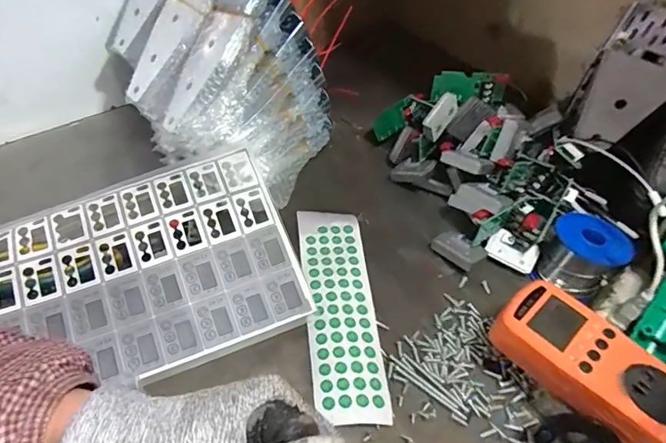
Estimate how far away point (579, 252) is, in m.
0.40
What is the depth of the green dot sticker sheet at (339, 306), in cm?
40.6
